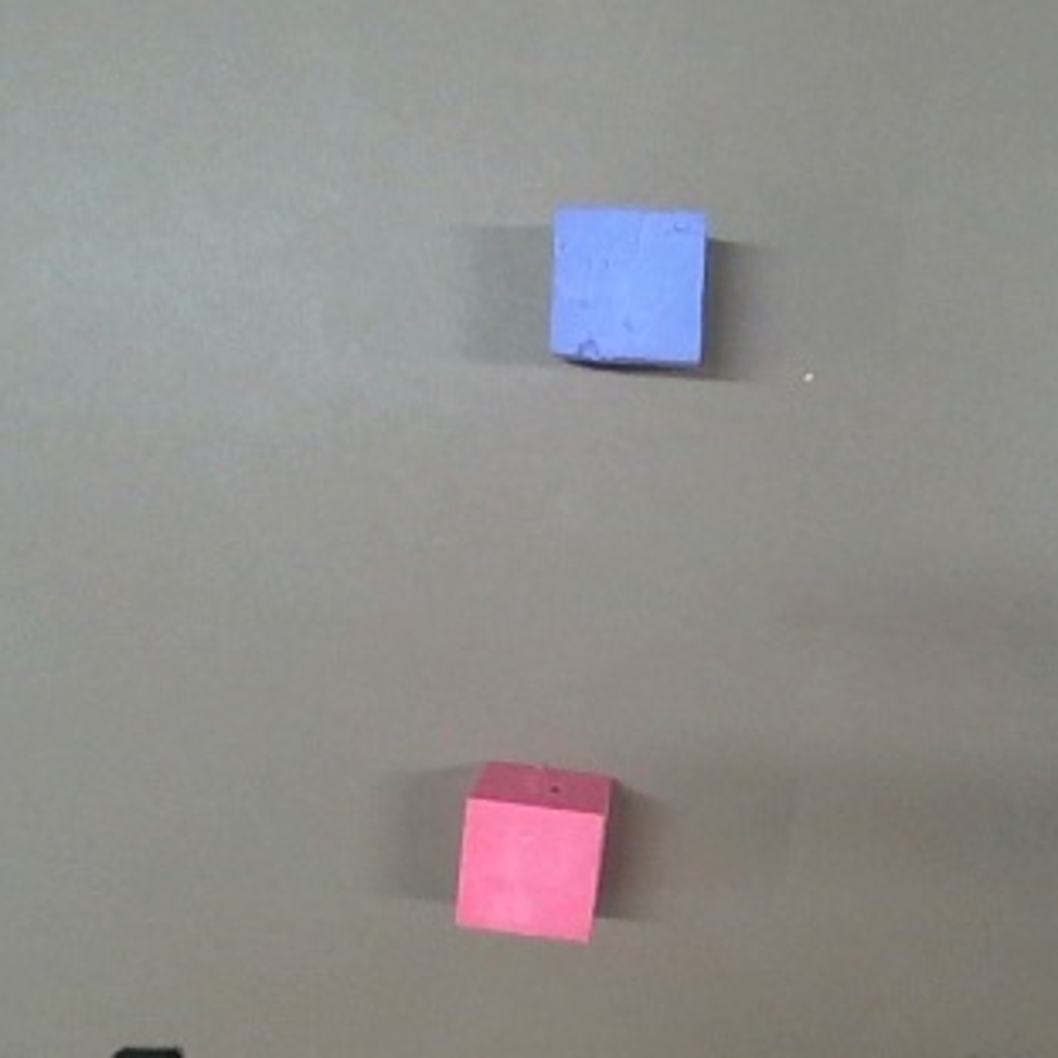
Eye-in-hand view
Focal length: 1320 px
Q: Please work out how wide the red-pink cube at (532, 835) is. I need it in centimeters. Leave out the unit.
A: 5.9
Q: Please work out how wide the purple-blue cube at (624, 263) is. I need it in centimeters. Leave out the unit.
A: 5.9
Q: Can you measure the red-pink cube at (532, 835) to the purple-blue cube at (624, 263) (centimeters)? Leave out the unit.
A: 24.4
